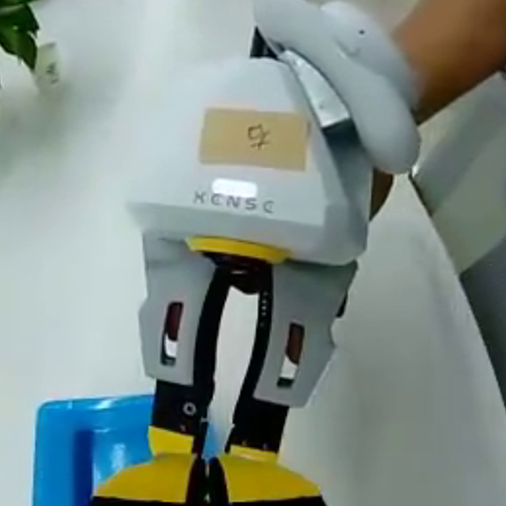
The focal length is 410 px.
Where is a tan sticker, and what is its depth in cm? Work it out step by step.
Position in the image: (241, 135)
Edge pixels: (201, 134), (308, 142)
Apparent span = sqrt((308 - 201)**2 + (142 - 134)**2) = 107 px
True span ~ 2.6 cm
Distance = focal length * true span / apparent span = 410 * 2.6 / 107 = 10.0 cm
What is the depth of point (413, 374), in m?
0.297
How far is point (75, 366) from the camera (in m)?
0.342
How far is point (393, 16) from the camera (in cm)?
258.7
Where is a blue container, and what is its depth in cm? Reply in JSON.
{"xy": [88, 438], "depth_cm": 29.7}
